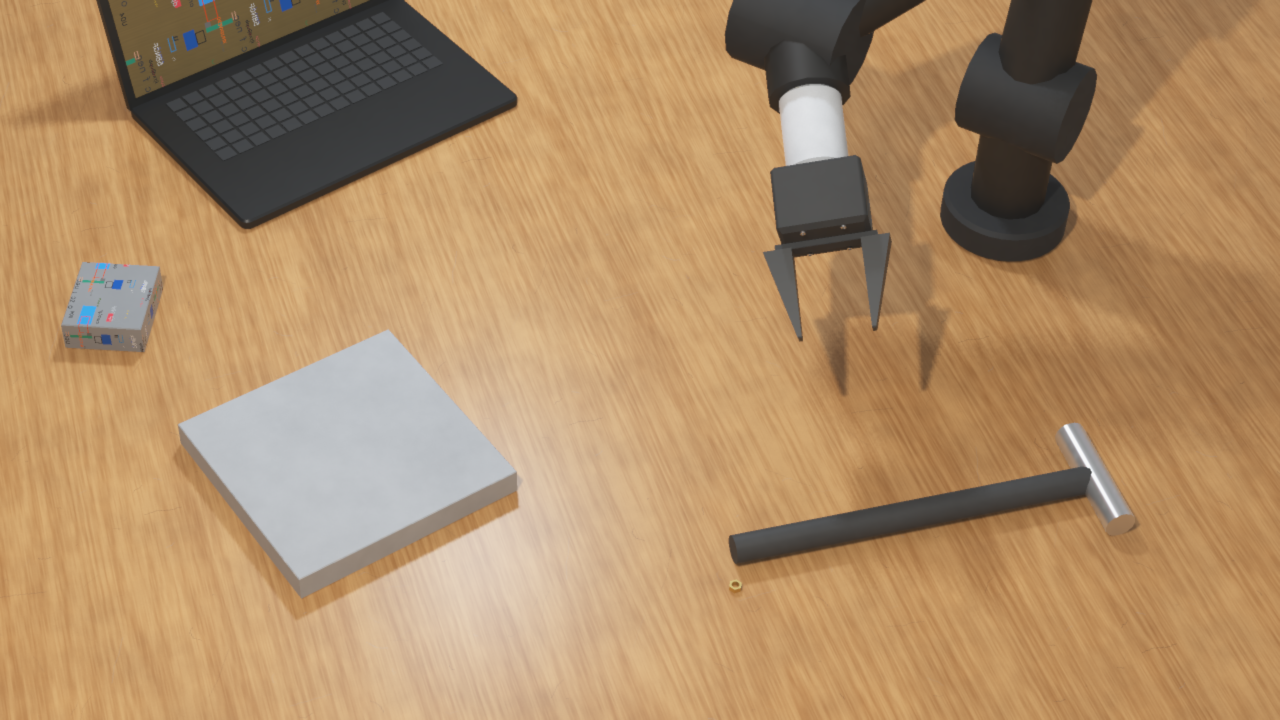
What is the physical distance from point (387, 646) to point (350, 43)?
2.582 ft

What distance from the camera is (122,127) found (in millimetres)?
2287

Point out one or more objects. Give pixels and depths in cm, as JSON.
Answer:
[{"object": "hammer", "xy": [954, 506], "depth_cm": 192.9}, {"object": "box", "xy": [346, 461], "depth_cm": 194.0}]

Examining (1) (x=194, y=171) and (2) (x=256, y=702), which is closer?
(2) (x=256, y=702)

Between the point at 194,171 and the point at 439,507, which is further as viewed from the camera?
the point at 194,171

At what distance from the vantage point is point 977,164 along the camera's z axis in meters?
2.17

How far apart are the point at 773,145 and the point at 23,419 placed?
78.8cm

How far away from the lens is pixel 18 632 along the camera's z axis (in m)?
1.83

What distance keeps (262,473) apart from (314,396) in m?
0.10

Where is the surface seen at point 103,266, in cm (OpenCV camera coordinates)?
(-49.5, -8.6, 209.8)

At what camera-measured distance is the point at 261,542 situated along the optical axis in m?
1.90

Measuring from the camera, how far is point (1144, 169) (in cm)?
229.0

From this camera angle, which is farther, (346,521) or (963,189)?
(963,189)

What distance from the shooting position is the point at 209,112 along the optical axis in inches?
90.06

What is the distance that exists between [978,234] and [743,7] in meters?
0.37

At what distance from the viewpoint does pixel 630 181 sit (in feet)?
7.39

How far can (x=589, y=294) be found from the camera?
84.02 inches

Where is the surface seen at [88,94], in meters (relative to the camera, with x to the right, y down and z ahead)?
(-0.563, -0.271, 2.323)
